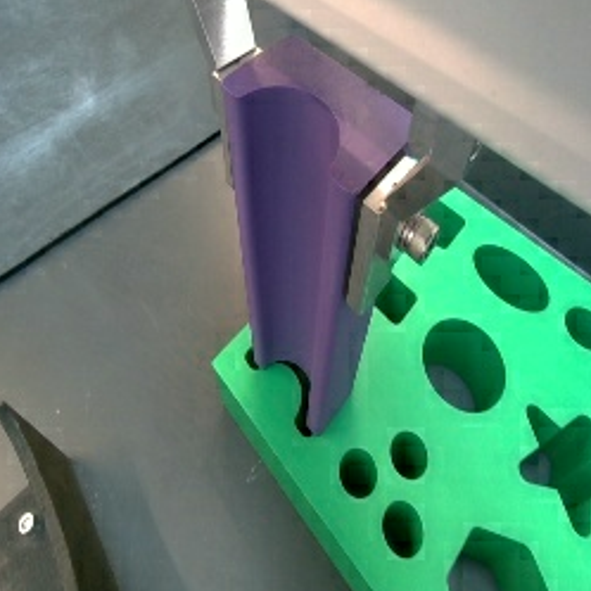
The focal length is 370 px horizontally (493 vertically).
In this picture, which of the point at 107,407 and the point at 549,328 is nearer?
the point at 549,328

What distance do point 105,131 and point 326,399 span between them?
33.4 cm

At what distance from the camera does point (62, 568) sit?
0.186 m

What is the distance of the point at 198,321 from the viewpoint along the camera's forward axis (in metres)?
0.322

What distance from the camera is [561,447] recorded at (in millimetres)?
249

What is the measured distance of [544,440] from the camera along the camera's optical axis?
0.781 ft

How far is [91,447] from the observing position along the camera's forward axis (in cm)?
27.3

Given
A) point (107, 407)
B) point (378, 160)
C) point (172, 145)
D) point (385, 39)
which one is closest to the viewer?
point (385, 39)

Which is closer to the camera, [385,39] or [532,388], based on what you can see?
[385,39]

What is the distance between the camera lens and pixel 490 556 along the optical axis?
22.2cm

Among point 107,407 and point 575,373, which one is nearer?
point 575,373

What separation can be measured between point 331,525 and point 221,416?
0.373 feet

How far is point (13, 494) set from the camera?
0.845 feet

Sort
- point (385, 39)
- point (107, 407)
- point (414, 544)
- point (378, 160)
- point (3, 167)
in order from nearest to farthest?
point (385, 39) < point (378, 160) < point (414, 544) < point (107, 407) < point (3, 167)

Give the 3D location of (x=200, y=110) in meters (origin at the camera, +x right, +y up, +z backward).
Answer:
(-0.110, 0.162, -0.426)

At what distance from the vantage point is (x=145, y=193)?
397mm

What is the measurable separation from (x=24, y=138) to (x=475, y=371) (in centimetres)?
43.4

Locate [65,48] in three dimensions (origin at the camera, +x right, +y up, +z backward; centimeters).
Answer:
(-23.5, 18.9, -36.7)

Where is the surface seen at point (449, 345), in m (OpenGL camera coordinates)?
(0.115, -0.028, -0.278)

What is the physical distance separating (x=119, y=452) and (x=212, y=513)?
80 mm

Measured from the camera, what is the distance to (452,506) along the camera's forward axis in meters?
0.206

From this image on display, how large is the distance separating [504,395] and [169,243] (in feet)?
0.981

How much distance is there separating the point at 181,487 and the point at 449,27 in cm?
26.1
